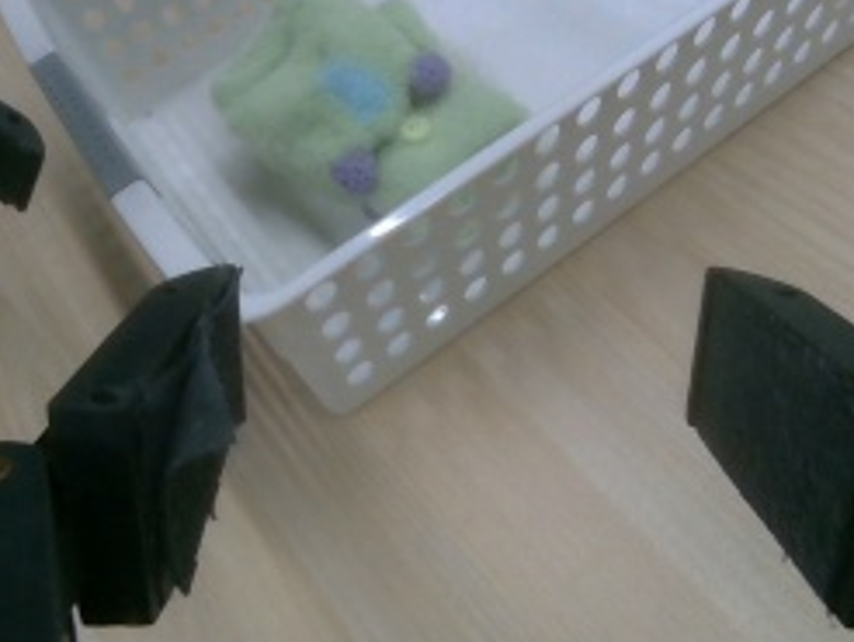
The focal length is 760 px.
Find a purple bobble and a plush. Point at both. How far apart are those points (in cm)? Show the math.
Purple bobble: at (428, 67), depth ≈ 26.4 cm
Plush: at (355, 105), depth ≈ 25.9 cm
Offset in the image plane ≈ 2.9 cm
Depth offset = 26.4 − 25.9 = 0.5 cm
Total distance = √(offset in the image plane² + depth offset²) = √(2.9² + 0.5²) = 2.9 cm
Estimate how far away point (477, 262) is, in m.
0.226
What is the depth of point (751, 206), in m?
0.260
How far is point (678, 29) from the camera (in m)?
0.200
